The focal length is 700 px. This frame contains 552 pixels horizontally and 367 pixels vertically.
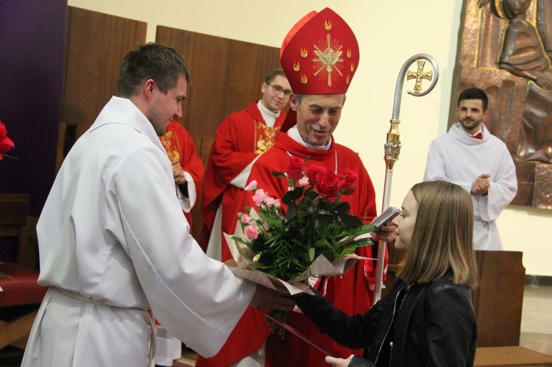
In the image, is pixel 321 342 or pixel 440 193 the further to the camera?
pixel 321 342

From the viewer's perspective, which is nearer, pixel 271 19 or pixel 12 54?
pixel 12 54

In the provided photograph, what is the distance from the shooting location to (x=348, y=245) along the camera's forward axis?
7.41 feet

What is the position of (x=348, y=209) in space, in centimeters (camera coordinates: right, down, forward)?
(22, 8, 217)

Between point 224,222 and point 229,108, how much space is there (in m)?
1.49

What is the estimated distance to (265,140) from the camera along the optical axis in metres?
5.72

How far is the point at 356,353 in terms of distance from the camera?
283cm

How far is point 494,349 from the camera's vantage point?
5.02m

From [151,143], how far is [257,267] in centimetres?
51

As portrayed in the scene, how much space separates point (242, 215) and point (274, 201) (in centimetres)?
12

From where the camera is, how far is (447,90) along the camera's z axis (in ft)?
27.9

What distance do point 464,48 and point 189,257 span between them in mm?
7042

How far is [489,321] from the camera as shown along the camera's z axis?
16.8 feet

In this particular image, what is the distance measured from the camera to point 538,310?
7.49 metres

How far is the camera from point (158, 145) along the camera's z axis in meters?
2.25

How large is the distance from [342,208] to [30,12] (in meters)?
3.28

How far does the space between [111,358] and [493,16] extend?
24.8ft

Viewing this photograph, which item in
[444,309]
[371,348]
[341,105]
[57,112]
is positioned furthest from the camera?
[57,112]

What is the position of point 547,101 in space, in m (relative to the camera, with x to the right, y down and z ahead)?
(3.39, -1.03, 8.76)

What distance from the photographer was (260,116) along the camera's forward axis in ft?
18.8

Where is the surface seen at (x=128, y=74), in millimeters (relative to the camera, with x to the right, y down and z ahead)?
(-482, -356, 2285)

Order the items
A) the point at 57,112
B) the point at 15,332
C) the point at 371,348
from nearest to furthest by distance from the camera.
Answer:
1. the point at 371,348
2. the point at 15,332
3. the point at 57,112

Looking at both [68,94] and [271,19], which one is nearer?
[68,94]
